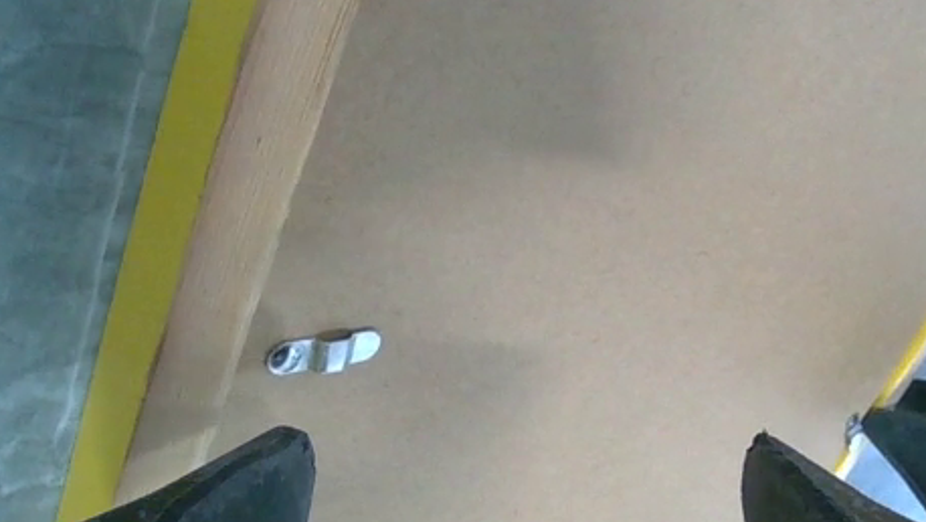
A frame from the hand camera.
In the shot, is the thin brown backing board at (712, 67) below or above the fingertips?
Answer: Above
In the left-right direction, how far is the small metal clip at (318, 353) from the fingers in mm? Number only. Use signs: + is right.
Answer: -44
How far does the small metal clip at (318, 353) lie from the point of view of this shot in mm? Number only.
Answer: 181
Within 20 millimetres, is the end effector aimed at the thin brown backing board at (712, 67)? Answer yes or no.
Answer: No
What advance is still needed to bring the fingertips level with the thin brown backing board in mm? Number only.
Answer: 103
